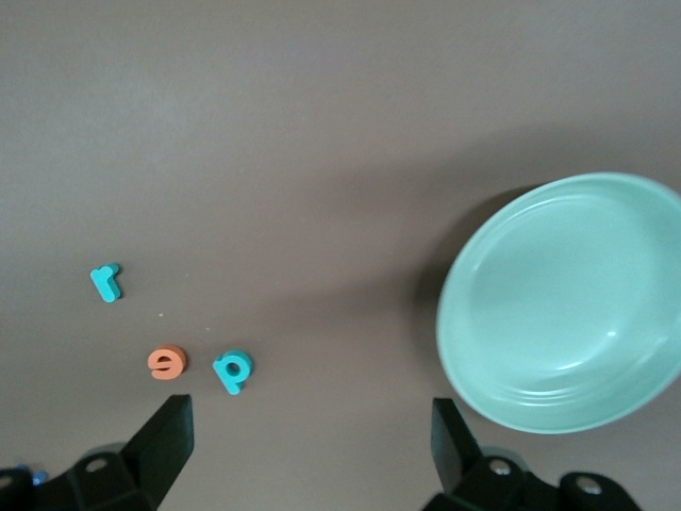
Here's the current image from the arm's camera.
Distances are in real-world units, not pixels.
Judging from the image, how far is the spot at x=645, y=37 from the spot at x=408, y=125?
Answer: Approximately 6.3 in.
How far away does the spot at x=647, y=308 sit from the point where this was shot?
Answer: 12.2 in or so.
The spot at x=298, y=66: less than 5.2 in from camera?
Answer: No
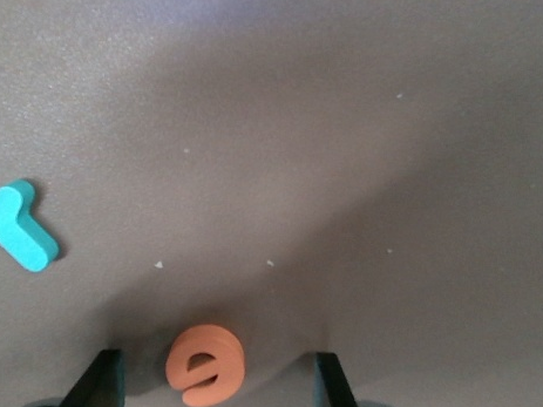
Judging from the image, how far is the spot at x=241, y=112 from the spot at x=107, y=368?
Answer: Approximately 3.5 in.
How far away does the spot at x=107, y=368 sit from the point where this was shot?
Answer: 5.4 in or so.
The spot at x=47, y=286: less than 10 in from camera?
Answer: Yes
